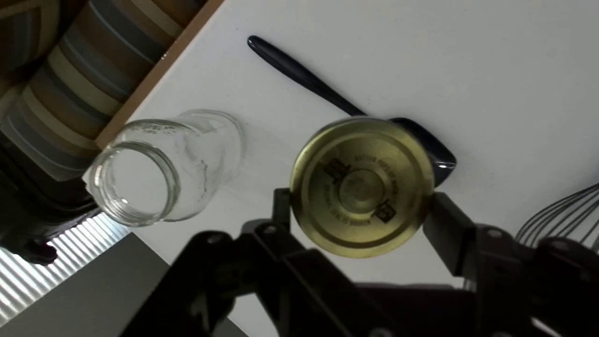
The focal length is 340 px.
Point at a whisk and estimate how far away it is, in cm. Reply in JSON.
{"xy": [566, 219], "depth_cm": 37.8}
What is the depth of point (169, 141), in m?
0.242
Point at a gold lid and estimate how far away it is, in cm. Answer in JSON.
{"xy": [362, 181], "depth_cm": 16.0}
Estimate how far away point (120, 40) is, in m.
0.425
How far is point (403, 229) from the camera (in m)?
0.162
